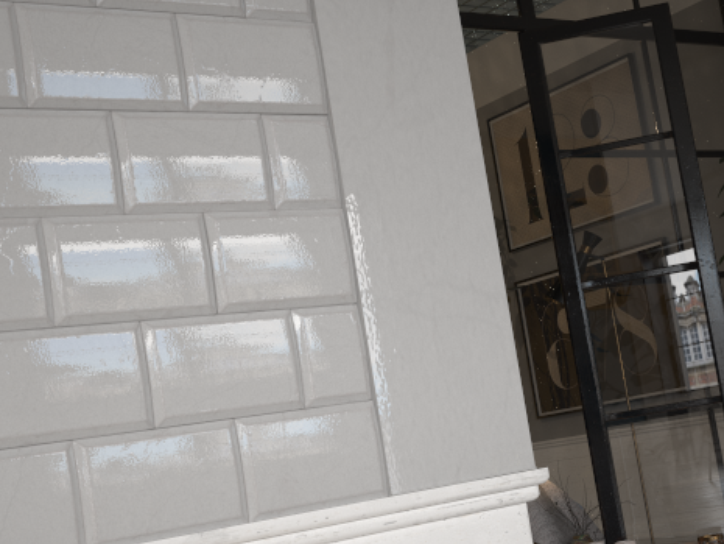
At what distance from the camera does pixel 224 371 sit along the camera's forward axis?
5.19 ft

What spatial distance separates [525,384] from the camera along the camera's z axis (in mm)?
8057

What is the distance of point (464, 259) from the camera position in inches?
70.9

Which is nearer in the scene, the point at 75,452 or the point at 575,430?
the point at 75,452

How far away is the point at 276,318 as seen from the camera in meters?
1.63

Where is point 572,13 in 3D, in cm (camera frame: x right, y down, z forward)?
(92, -113, 599)

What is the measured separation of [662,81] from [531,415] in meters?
2.89

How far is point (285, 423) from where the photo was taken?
5.29 feet

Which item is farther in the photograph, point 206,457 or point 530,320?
point 530,320

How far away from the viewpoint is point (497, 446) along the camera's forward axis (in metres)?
1.77

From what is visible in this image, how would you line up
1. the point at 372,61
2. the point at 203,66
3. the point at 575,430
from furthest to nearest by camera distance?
1. the point at 575,430
2. the point at 372,61
3. the point at 203,66

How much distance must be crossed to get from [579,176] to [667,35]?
2.27 ft

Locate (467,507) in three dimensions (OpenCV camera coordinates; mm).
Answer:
(135, 298, 1738)

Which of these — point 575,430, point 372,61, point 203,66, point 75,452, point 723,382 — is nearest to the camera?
point 75,452

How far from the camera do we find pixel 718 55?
254 inches

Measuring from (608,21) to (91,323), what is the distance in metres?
4.54

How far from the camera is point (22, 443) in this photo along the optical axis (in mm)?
1451

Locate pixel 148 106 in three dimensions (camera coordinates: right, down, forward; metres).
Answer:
(-0.24, -0.19, 1.60)

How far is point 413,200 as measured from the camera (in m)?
1.78

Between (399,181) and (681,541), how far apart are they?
407 cm

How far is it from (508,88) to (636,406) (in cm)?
299

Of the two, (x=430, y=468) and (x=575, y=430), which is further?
(x=575, y=430)

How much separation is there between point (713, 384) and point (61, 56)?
4360 mm
